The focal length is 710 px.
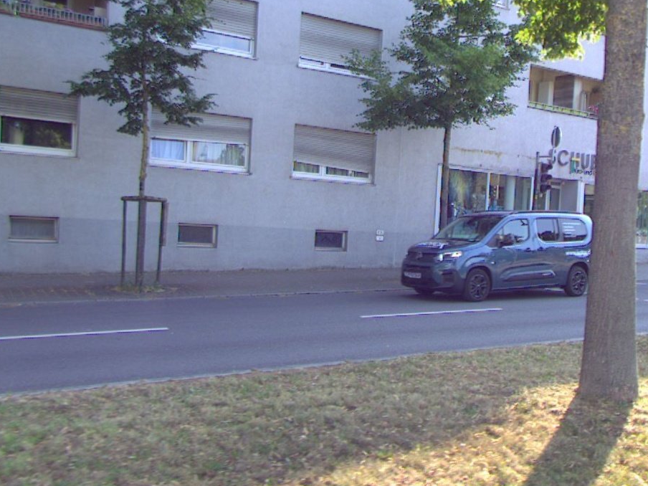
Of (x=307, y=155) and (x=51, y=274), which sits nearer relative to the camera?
(x=51, y=274)

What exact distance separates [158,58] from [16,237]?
503cm

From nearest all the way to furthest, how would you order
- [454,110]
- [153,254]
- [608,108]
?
[608,108]
[153,254]
[454,110]

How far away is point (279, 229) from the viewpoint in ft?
59.3

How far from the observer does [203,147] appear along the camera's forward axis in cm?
1733

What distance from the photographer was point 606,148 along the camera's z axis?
5.01 m

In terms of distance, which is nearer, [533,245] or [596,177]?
[596,177]

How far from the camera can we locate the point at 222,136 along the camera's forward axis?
17314 mm

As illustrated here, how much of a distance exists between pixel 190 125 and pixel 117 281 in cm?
448

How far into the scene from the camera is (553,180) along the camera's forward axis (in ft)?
77.4

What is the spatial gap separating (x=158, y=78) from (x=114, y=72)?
0.96 metres

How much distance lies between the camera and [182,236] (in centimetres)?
1698

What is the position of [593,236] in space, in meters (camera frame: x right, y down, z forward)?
(1.99, -0.05, 5.10)

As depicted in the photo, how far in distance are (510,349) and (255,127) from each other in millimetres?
11519

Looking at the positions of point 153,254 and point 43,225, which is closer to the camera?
point 43,225

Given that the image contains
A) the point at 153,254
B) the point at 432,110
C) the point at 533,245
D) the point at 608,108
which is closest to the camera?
the point at 608,108

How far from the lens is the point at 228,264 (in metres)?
17.4

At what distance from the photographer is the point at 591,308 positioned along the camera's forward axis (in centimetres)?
515

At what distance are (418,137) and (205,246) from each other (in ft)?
22.5

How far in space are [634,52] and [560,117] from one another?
727 inches

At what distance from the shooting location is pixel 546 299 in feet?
44.1

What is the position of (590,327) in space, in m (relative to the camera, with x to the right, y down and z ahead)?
(1.98, 0.61, 5.15)

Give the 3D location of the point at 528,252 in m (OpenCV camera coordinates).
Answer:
(4.30, 0.19, 14.59)
